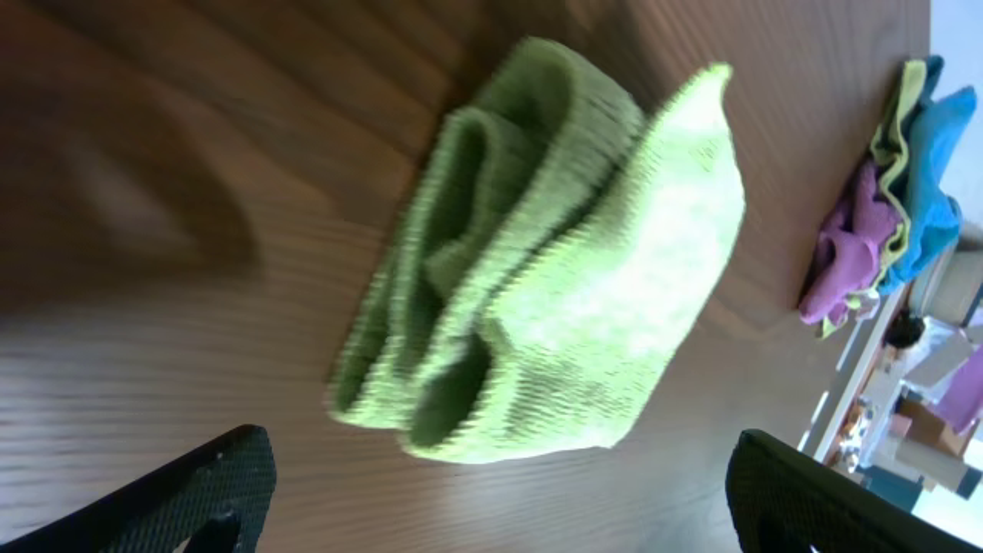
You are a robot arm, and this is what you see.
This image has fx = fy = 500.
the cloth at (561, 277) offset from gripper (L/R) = right 1.8 centimetres
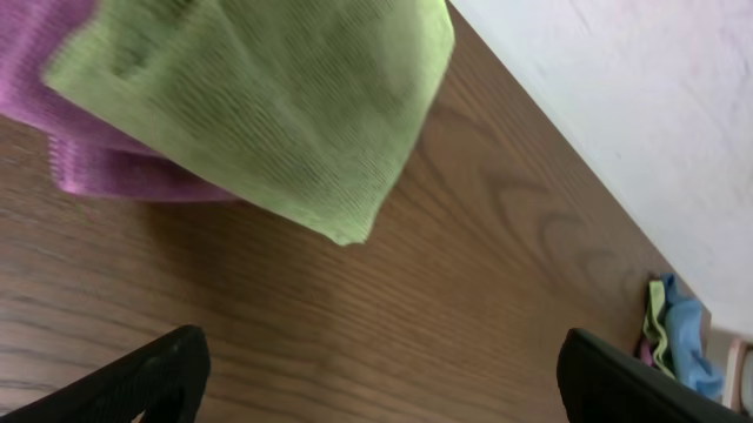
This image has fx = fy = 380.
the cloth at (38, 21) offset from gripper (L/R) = left 10.4 centimetres
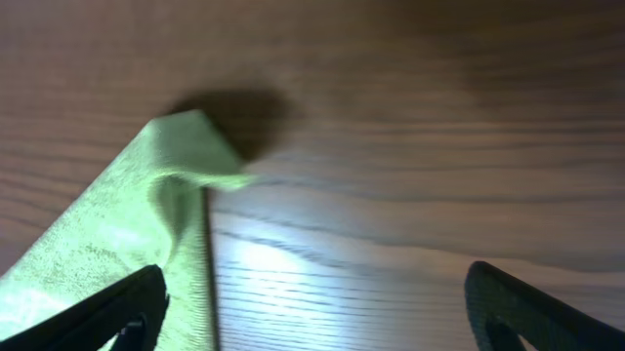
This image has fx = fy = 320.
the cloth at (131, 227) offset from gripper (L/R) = left 11.9 centimetres
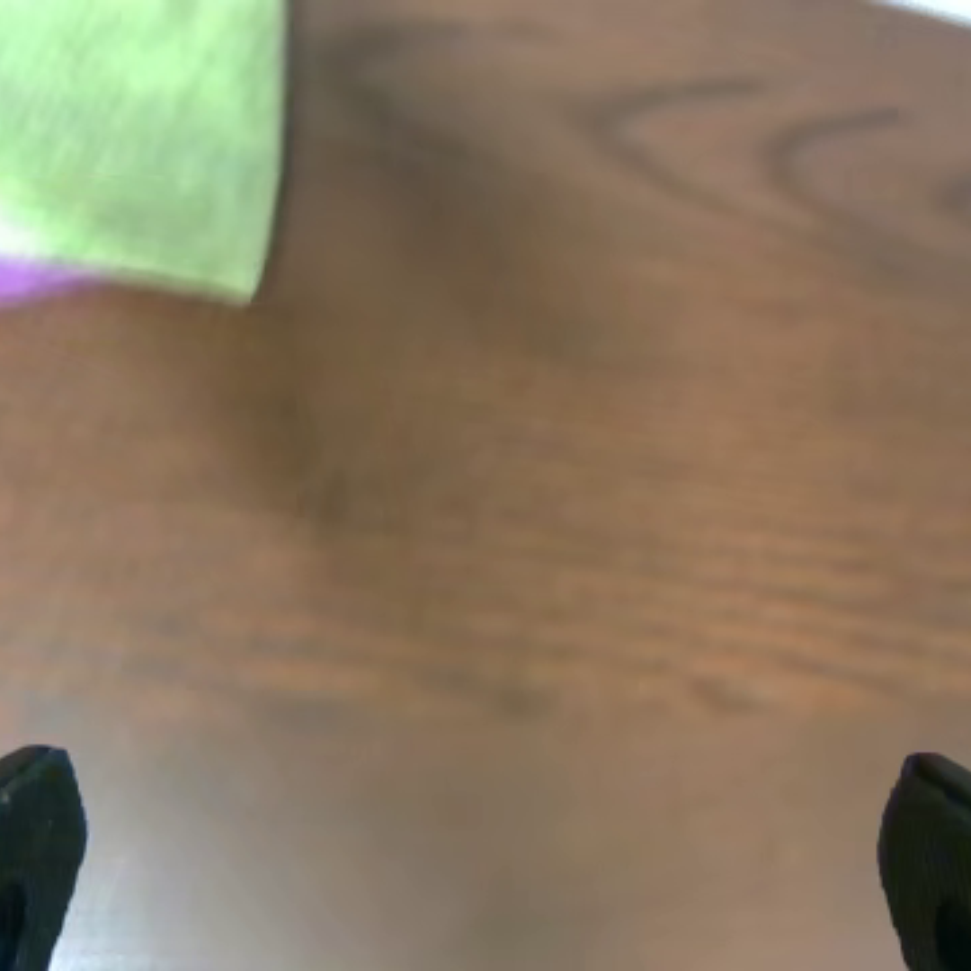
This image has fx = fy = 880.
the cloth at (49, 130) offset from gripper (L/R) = left 12.0 centimetres
